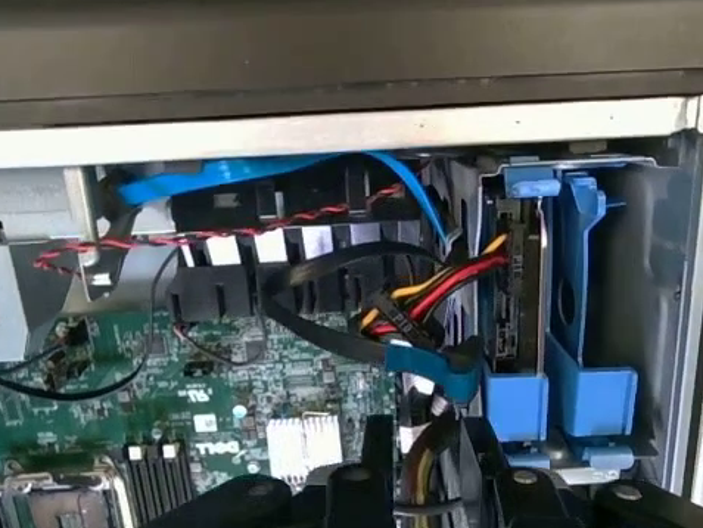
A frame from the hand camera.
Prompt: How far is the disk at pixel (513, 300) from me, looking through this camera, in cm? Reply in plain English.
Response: The disk at pixel (513, 300) lies at roughly 20.1 cm from the camera.

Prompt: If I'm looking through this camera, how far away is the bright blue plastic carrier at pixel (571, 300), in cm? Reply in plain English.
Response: From where the picture was taken, the bright blue plastic carrier at pixel (571, 300) is about 23.9 cm away.

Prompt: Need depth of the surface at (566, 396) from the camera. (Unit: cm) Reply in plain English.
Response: The surface at (566, 396) is at a depth of 21.8 cm.

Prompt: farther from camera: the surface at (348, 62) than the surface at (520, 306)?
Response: no

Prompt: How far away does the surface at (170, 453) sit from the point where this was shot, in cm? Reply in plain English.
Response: The range from the camera to the surface at (170, 453) is 35.1 cm.

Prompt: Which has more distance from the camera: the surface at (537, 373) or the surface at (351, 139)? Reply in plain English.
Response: Given the surface at (351, 139) and the surface at (537, 373), the farther one from the lens is the surface at (537, 373).

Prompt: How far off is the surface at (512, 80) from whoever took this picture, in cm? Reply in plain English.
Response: Seen from the camera, the surface at (512, 80) lies at a depth of 16.6 cm.

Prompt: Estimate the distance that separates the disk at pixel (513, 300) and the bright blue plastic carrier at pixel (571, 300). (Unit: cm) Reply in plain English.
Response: The 3D distance between the disk at pixel (513, 300) and the bright blue plastic carrier at pixel (571, 300) comes to 5.1 cm.

